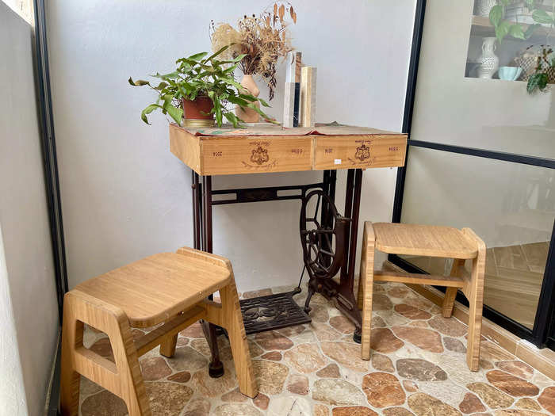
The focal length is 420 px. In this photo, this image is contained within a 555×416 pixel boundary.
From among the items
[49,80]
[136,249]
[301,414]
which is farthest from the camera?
[136,249]

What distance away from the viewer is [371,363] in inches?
72.7

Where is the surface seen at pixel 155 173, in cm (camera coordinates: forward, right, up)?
(214, -63, 18)

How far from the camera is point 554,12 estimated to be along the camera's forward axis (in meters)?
1.75

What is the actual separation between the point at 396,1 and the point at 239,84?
1288 mm

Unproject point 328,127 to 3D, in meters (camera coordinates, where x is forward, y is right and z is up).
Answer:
(2.06, 0.25, 0.40)

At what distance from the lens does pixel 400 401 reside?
5.27 ft

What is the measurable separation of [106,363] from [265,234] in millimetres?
1299

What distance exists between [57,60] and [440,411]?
7.00ft

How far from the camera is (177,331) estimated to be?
4.97ft

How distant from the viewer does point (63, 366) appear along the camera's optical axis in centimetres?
137

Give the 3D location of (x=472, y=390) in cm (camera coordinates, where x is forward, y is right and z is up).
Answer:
(168, 79, -74)

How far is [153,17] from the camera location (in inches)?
77.0

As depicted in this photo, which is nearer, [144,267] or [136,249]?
[144,267]

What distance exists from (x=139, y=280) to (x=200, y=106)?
29.9 inches

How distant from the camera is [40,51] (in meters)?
1.75

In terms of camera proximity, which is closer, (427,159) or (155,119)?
(155,119)

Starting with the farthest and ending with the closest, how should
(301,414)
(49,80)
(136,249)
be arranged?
(136,249), (49,80), (301,414)

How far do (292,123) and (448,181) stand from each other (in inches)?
40.6

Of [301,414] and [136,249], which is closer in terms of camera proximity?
[301,414]

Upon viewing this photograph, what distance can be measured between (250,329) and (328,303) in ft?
1.82

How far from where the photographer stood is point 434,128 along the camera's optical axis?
2438 mm

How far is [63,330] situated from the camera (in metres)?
1.34
